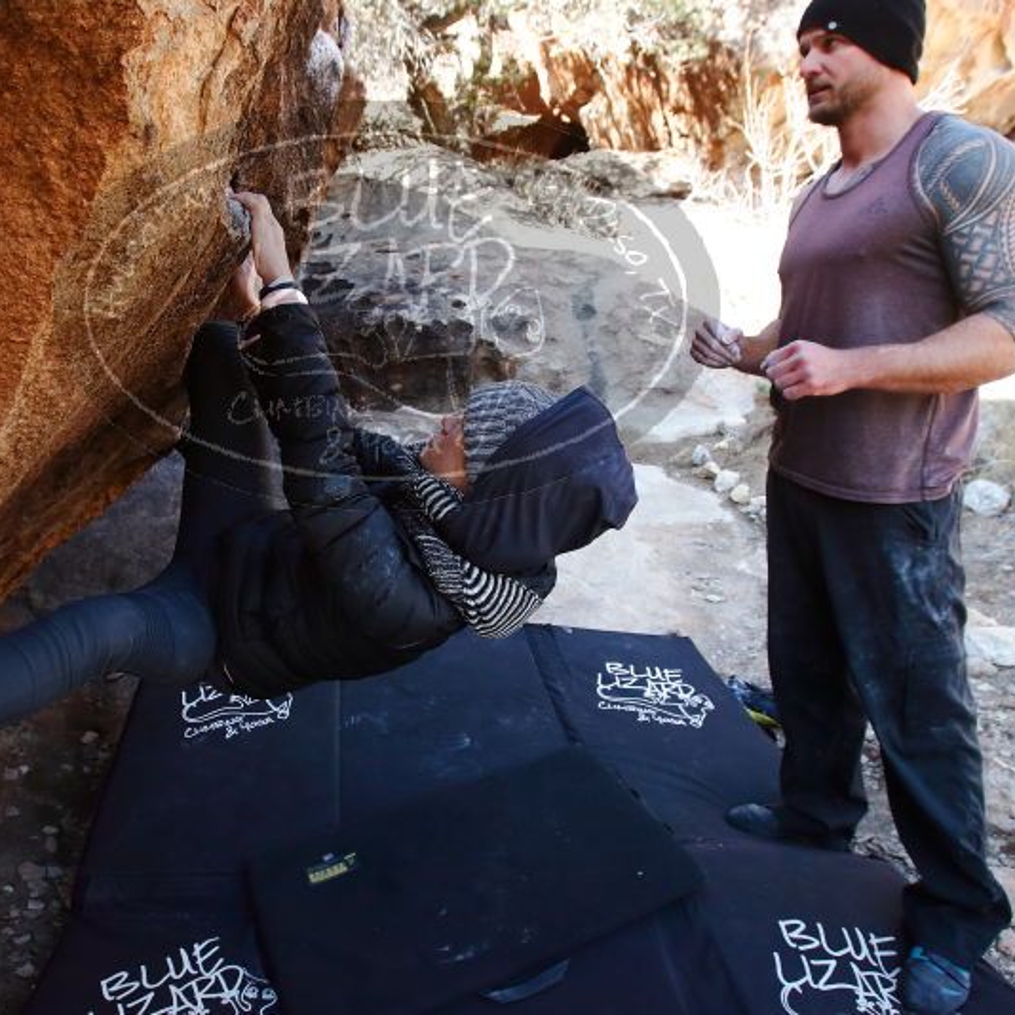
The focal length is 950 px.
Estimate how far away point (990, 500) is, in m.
3.90
